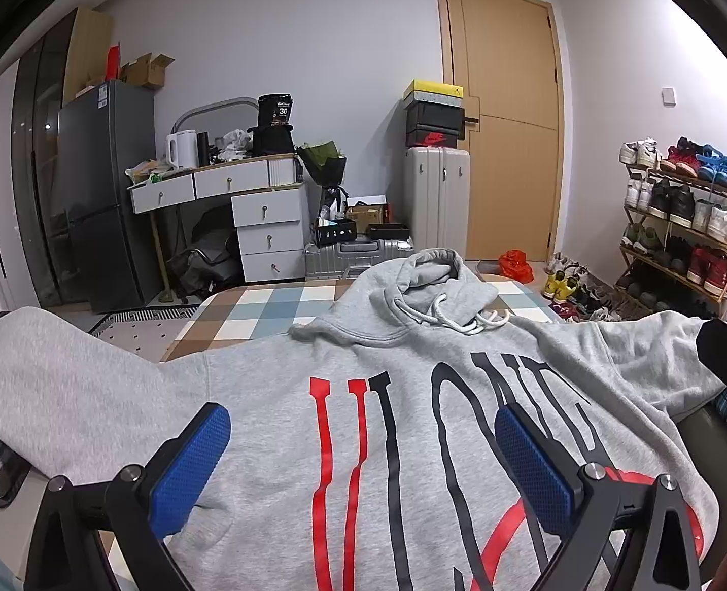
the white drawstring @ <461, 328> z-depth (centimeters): 39.8
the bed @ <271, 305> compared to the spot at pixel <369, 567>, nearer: spot at pixel <369, 567>
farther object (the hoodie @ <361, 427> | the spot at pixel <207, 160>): spot at pixel <207, 160>
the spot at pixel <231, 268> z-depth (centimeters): 163.0
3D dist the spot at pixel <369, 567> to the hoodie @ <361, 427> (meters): 0.140
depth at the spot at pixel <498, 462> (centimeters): 23.3
